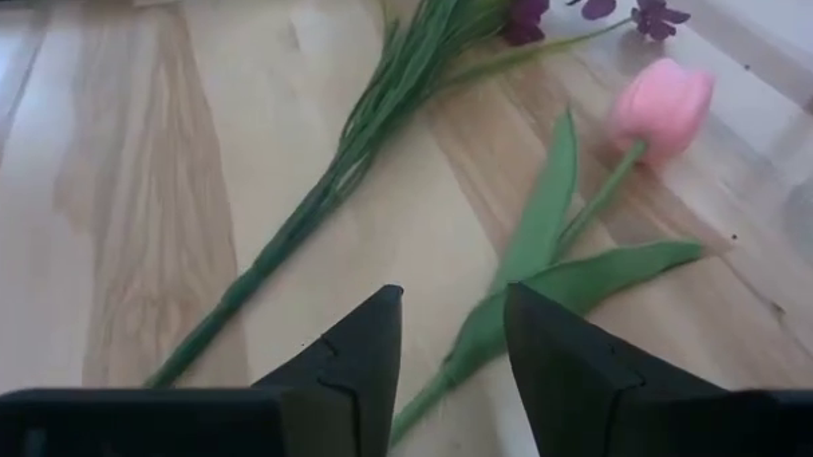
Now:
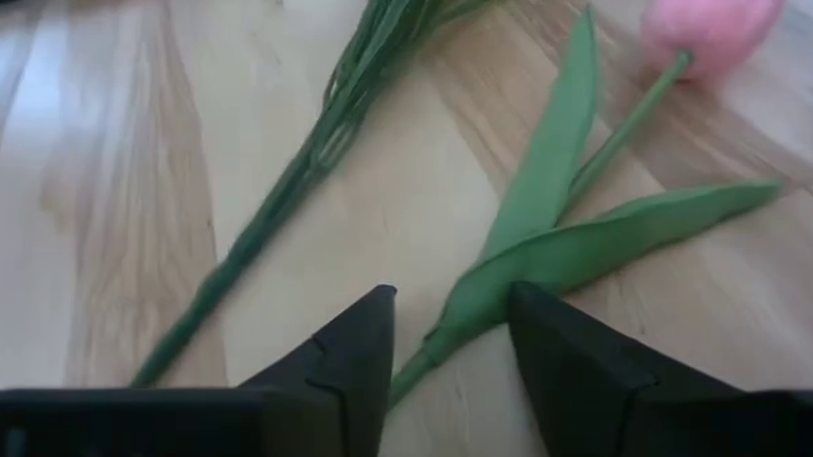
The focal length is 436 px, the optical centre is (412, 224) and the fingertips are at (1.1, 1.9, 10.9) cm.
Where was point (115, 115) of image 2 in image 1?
[133, 126]
